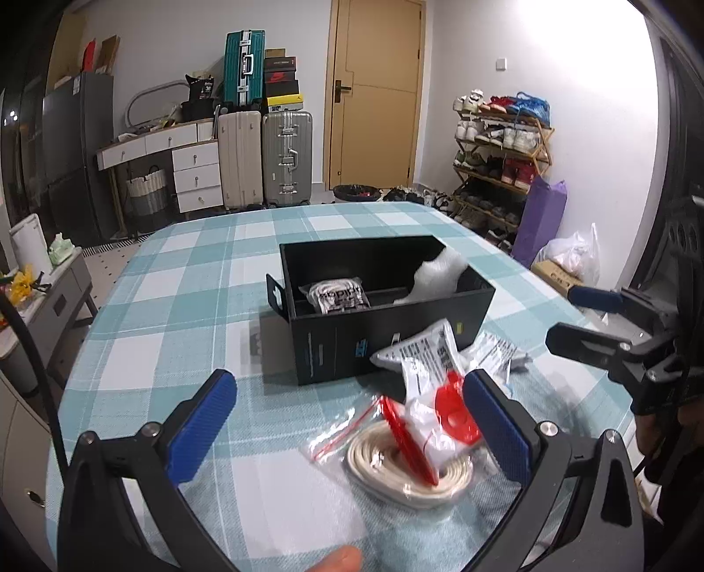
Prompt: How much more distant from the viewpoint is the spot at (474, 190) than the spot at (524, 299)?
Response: 1.31 m.

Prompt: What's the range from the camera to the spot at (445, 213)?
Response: 1.90 m.

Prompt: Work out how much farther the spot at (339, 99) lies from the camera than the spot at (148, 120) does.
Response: 0.55 m.

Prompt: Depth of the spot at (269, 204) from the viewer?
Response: 1.84 m.

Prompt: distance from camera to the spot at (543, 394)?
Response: 0.20 m.

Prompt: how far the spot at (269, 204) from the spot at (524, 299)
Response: 1.84 m.

